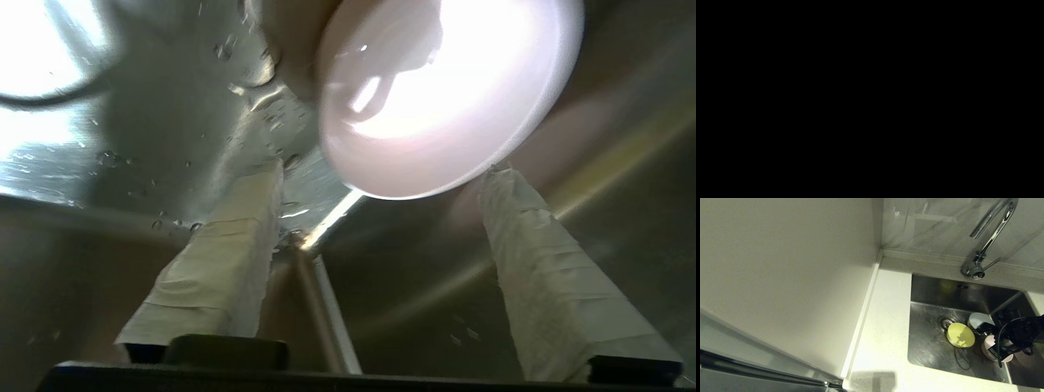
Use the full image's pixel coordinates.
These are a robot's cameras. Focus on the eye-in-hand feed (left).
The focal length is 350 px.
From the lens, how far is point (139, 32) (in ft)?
0.502

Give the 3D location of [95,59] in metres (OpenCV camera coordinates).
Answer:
(-0.113, -0.061, 0.154)

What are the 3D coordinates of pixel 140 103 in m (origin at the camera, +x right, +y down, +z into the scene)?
(-0.103, -0.046, 0.172)

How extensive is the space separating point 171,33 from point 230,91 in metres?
0.037

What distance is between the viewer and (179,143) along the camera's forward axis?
0.195 metres

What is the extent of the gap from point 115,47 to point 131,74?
0.012 metres

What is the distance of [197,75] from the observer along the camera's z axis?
0.171 m

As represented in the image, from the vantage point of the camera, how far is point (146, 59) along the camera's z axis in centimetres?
16.0

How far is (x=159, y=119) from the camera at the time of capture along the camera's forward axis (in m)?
0.180

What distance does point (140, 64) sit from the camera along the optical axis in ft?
0.525

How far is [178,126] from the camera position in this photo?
0.611 feet

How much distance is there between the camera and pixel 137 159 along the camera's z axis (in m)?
0.195
